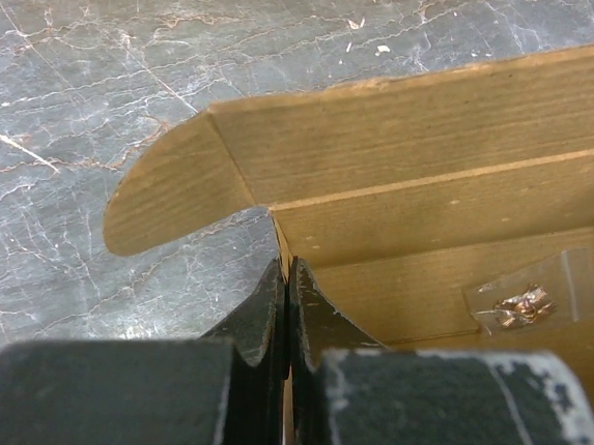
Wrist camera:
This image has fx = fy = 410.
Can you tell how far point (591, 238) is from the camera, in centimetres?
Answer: Around 20.6 cm.
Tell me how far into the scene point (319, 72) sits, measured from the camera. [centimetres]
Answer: I'd say 25.5 cm.
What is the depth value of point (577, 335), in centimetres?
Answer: It's 21.4 cm away.
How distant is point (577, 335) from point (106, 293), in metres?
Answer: roughly 0.248 m
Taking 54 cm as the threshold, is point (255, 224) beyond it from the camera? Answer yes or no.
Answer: no
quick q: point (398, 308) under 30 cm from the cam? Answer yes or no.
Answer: yes
